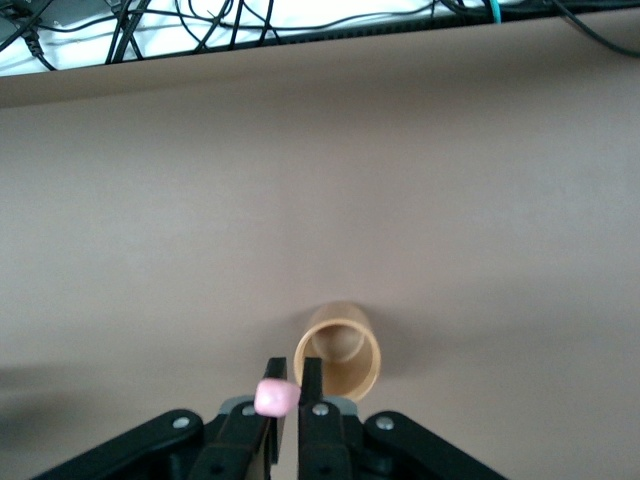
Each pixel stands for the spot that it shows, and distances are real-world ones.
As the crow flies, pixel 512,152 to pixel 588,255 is 6.1 in.
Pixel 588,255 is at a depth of 18.4 in.
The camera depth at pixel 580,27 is 18.2 in.
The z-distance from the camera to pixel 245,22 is 19.3 in.
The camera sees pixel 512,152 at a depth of 18.5 in.
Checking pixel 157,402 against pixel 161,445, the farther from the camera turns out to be pixel 157,402.
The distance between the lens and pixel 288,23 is 19.2 in.
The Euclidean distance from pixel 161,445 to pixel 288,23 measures 20.0 in.
